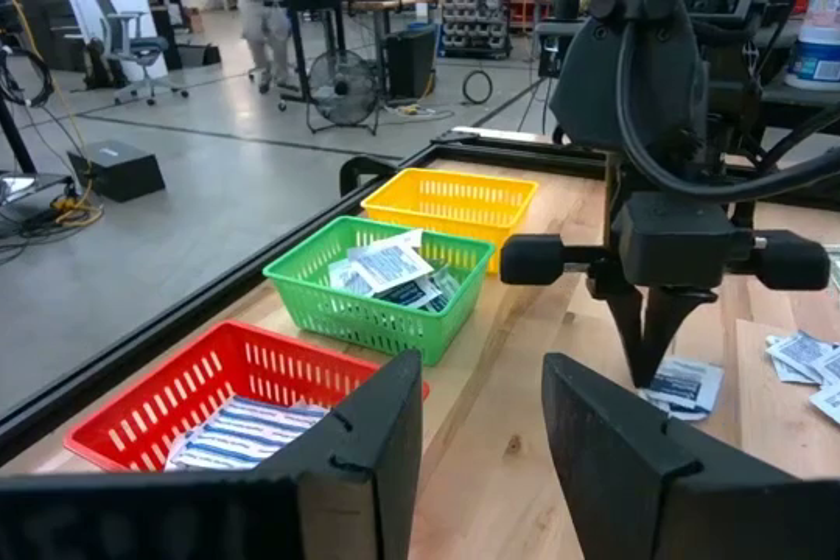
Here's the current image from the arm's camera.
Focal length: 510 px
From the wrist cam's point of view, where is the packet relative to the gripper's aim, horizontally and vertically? You point straight at the packet after moving 6.2 inches right and 5.0 inches down.
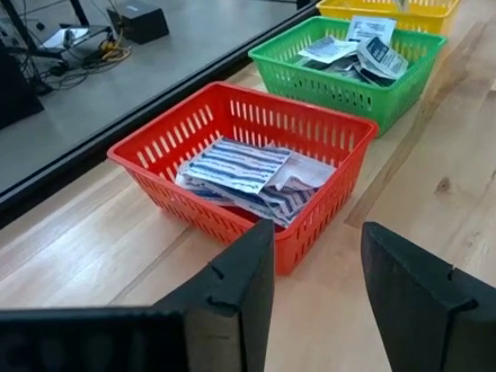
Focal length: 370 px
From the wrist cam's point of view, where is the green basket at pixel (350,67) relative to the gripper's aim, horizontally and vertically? You point straight at the green basket at pixel (350,67) after moving 1.8 inches right and 1.3 inches up.
